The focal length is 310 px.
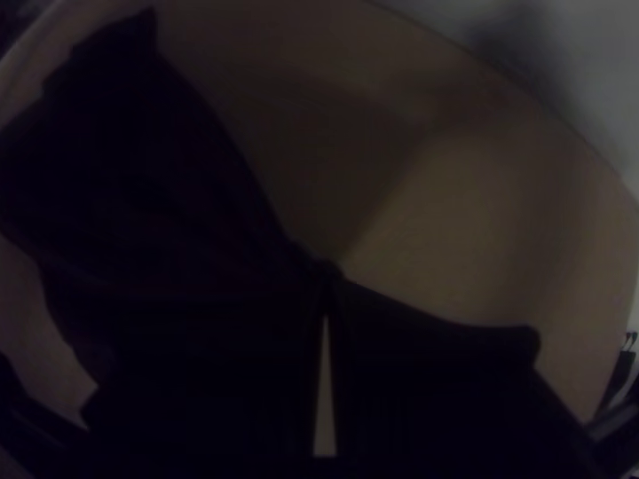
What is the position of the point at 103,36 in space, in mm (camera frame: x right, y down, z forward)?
(-279, -242, 245)

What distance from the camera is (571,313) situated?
23.5cm

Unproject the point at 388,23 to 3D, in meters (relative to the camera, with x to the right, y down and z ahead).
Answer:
(0.085, -0.265, 0.301)

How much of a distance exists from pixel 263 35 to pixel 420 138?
0.217 meters

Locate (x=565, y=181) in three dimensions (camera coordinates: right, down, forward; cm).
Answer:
(28.7, -5.8, 26.5)

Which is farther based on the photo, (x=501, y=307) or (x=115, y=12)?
(x=115, y=12)

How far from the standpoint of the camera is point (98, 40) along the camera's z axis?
24.3 centimetres

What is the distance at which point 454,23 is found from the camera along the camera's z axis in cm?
35.8

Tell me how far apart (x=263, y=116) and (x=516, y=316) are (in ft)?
1.007

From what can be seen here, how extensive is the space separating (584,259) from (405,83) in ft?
0.941

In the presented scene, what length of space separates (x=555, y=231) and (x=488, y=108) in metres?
0.156

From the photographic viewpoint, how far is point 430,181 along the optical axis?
0.853 feet

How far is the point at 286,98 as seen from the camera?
0.901 feet

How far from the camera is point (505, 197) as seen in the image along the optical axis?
259 millimetres

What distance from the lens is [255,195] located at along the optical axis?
0.710 feet

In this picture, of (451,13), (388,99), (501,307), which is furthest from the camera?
(451,13)

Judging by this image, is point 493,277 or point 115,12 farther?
point 115,12

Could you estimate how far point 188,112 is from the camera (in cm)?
22.1

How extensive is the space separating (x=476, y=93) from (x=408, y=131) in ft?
0.363

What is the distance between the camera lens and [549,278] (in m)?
0.243

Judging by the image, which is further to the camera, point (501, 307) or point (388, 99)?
point (388, 99)

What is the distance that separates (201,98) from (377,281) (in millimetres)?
223

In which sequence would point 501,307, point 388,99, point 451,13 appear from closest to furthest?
1. point 501,307
2. point 388,99
3. point 451,13
